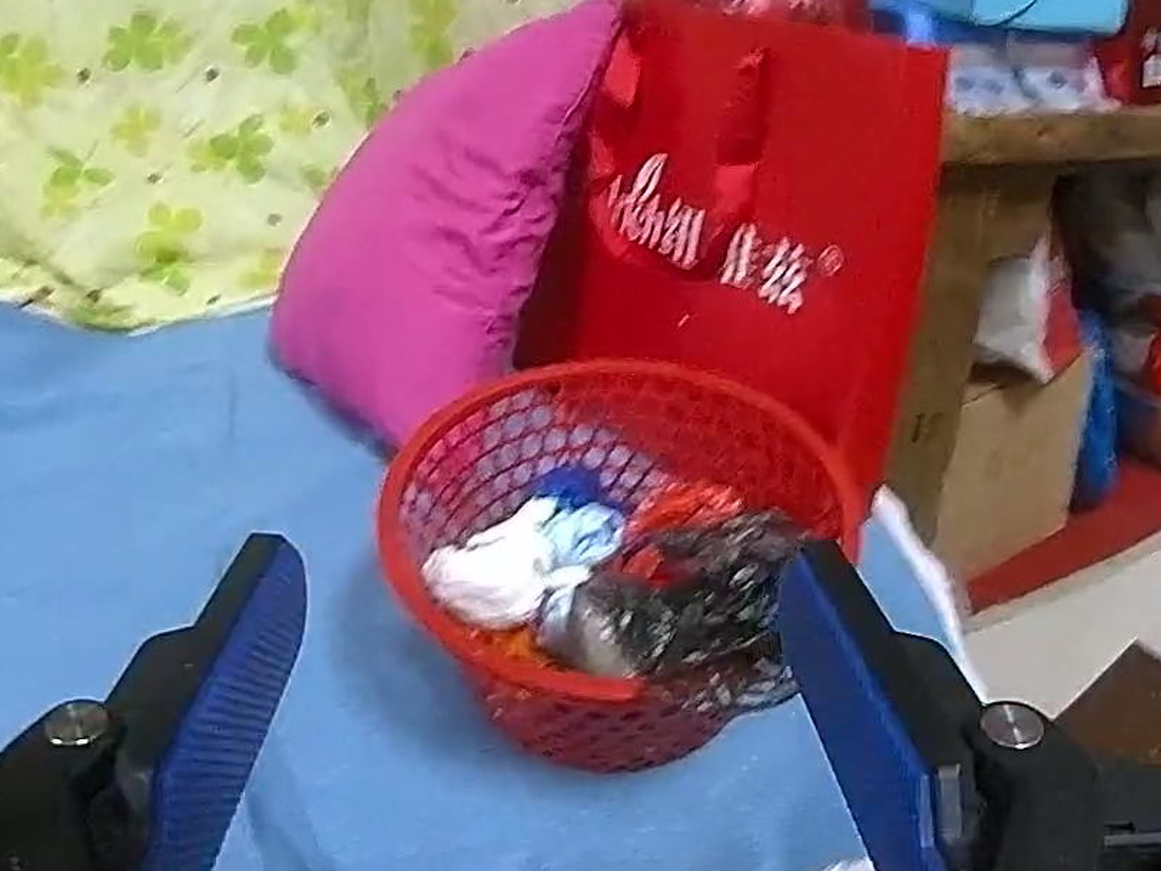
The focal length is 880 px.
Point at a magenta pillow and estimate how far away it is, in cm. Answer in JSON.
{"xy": [413, 268], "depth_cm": 64.7}
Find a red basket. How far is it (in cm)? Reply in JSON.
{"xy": [643, 424], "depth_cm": 52.7}
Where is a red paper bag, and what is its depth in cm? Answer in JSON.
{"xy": [746, 224], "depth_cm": 53.8}
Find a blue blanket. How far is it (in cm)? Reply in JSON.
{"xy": [78, 489], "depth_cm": 67.6}
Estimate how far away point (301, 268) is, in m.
0.79
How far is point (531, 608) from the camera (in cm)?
41.6
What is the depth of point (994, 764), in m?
0.08
